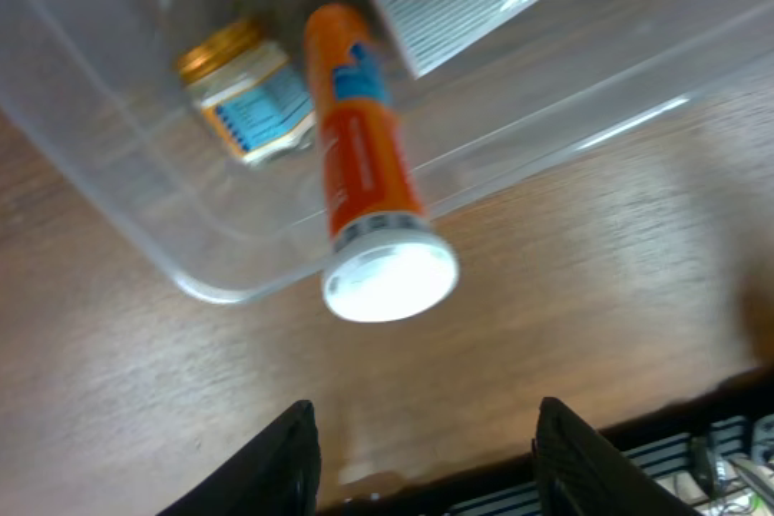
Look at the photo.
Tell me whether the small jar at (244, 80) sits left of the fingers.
Yes
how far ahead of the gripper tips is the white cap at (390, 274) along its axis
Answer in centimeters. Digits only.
3.1
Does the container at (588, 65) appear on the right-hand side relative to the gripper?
Yes
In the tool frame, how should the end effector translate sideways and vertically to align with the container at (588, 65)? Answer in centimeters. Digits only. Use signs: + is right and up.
[7.9, 5.7]
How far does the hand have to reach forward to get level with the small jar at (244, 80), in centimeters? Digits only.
11.5
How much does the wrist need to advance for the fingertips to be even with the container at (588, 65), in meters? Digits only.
0.179
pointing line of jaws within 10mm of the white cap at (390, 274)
No
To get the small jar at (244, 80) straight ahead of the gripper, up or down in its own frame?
up
